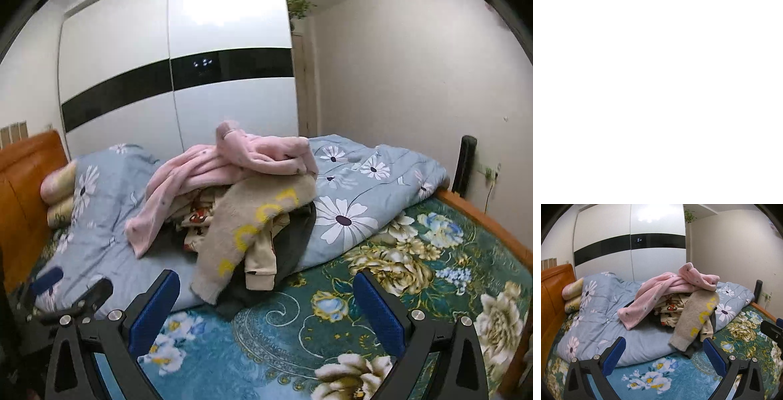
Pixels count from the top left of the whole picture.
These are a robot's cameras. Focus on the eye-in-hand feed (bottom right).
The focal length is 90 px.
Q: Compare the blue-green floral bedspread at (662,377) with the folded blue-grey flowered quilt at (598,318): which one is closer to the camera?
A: the blue-green floral bedspread
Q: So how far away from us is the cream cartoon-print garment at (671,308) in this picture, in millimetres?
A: approximately 372 mm
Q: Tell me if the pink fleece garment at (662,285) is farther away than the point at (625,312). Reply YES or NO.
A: NO
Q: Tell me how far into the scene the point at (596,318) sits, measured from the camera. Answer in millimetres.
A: approximately 458 mm
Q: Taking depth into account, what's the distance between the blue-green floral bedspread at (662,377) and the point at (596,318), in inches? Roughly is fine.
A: approximately 19 in
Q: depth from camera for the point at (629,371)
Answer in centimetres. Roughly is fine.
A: approximately 29 cm
